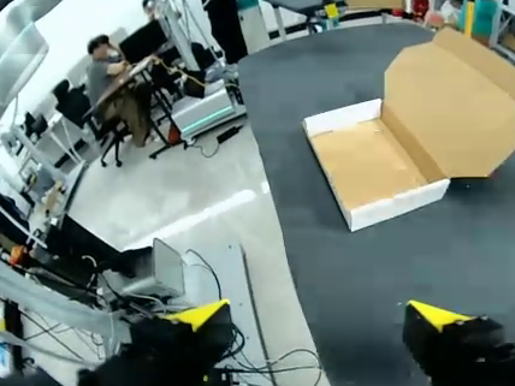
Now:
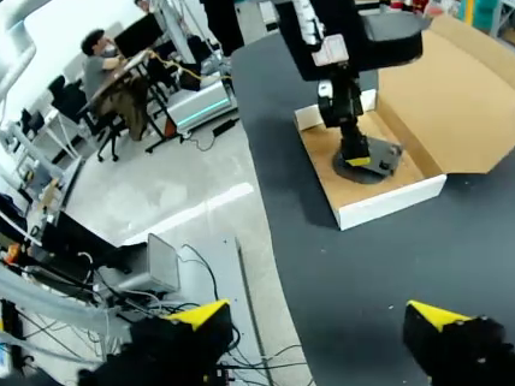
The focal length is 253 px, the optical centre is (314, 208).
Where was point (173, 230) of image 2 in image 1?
[177, 235]
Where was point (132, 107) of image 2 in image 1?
[136, 113]
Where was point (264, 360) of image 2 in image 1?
[268, 363]
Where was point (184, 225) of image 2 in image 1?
[188, 230]
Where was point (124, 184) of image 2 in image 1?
[127, 189]
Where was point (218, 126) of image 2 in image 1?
[222, 133]
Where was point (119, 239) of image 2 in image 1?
[122, 244]
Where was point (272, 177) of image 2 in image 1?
[283, 180]
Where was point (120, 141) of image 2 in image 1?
[124, 146]
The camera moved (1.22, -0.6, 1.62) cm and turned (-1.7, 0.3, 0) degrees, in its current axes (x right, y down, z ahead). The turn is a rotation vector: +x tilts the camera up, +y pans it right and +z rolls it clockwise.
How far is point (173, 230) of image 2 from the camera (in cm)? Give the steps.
Match in image 1: (177, 235)
Lens distortion: too large to triangulate
Depth by eye ≈ 130.5 cm
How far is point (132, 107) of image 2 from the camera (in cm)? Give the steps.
Match in image 1: (136, 113)
Lens distortion: too large to triangulate
Depth by eye ≈ 160.7 cm
